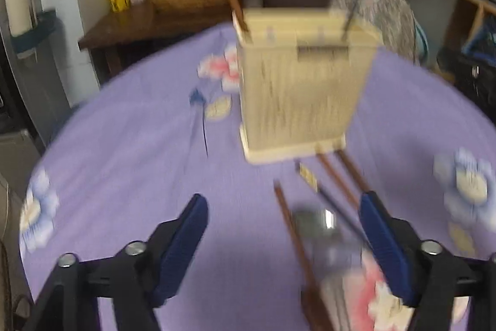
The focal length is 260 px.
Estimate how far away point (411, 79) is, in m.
0.497
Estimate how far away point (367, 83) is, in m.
0.462
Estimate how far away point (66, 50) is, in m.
0.645
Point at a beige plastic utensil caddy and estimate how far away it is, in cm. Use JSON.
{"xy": [304, 79], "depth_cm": 24.3}
